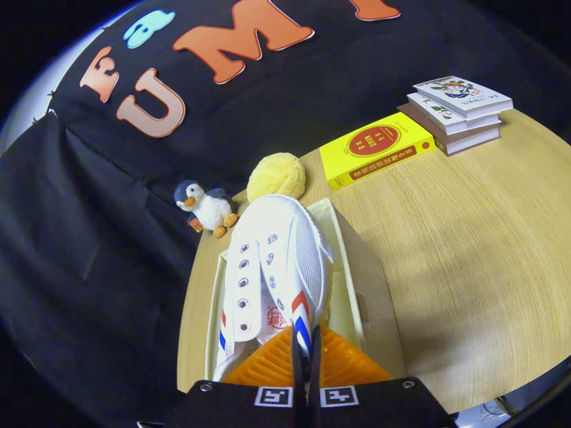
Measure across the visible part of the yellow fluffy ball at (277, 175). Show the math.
True size ≈ 14.3 cm
Edges: (249, 178), (305, 173)
Size in pixels = sqrt((305 - 249)^2 + (178 - 173)^2) = 56 px
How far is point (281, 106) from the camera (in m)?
0.656
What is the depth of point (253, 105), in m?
0.653
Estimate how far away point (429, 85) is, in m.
0.432
